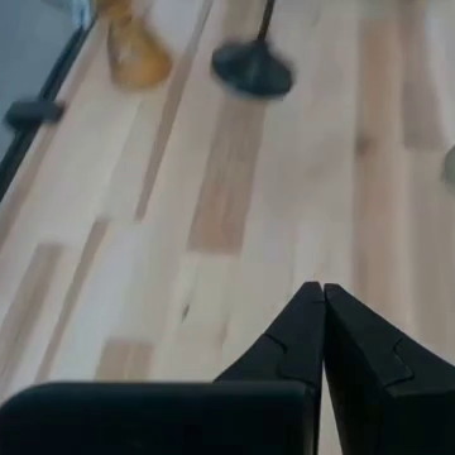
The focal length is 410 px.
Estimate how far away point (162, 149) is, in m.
0.388
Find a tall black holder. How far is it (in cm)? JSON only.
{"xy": [253, 71], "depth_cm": 42.9}
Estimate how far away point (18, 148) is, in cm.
40.5
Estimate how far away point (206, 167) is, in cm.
37.3
